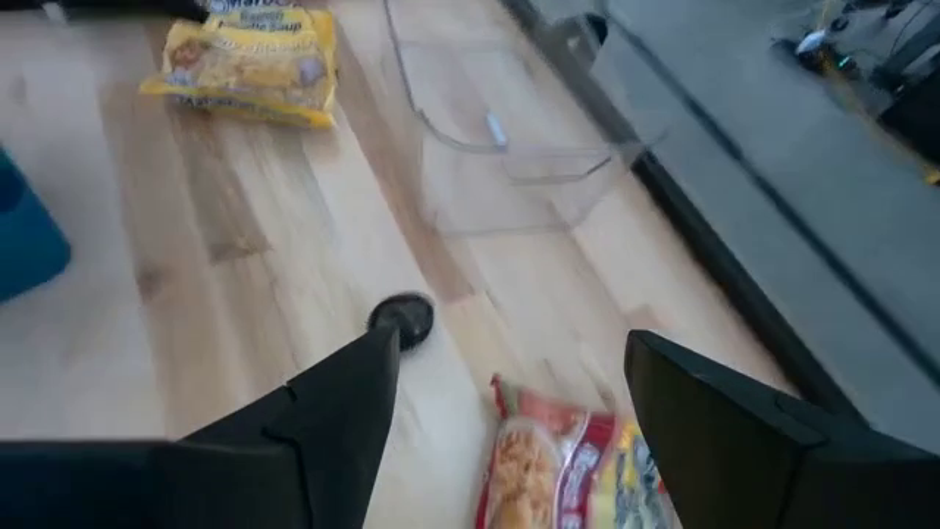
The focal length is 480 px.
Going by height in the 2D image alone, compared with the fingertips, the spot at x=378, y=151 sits higher.
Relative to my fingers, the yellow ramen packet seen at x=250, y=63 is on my left.
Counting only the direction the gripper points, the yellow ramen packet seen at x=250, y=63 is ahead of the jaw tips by 29.2 cm.
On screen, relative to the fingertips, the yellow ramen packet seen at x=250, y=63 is higher.
